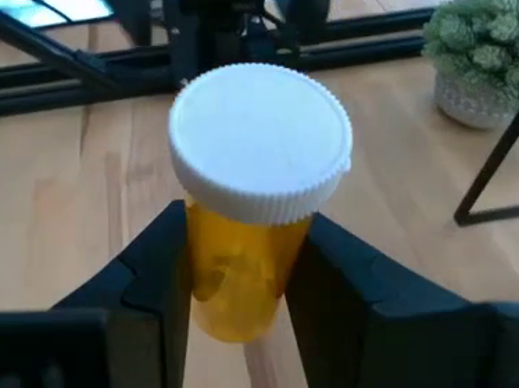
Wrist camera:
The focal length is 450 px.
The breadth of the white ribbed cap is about 2.5 cm.
